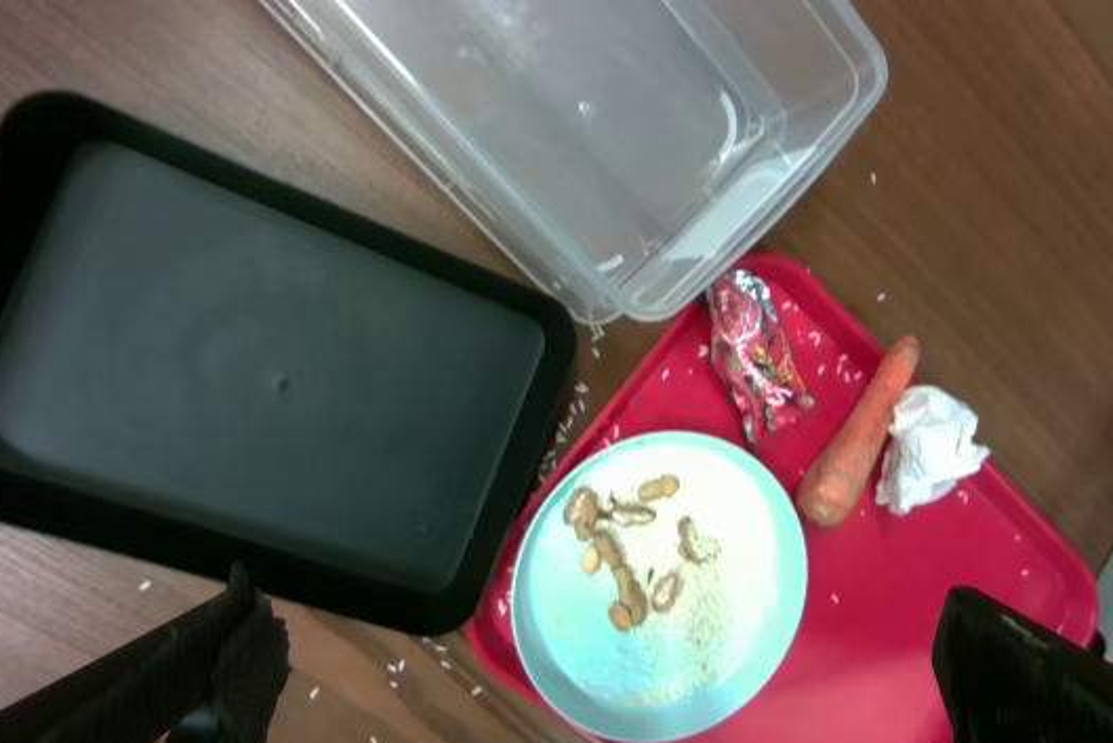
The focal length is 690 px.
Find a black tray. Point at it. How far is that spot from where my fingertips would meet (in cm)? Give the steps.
Where the fingertips would meet: pixel (602, 622), depth ~ 9.5 cm
Black tray: pixel (245, 386), depth ~ 34.8 cm
Ahead = object depth - fingertip depth = 34.8 - 9.5 = 25.3 cm
Right of the fingertips ~ -18.6 cm
Down from the fingertips ~ -3.1 cm
Distance = sqrt(ahead**2 + right**2 + down**2) = sqrt(25.3**2 + (-18.6)**2 + (-3.1)**2) = 31.6 cm
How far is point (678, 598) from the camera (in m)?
0.415
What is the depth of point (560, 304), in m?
0.375
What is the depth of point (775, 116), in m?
0.411
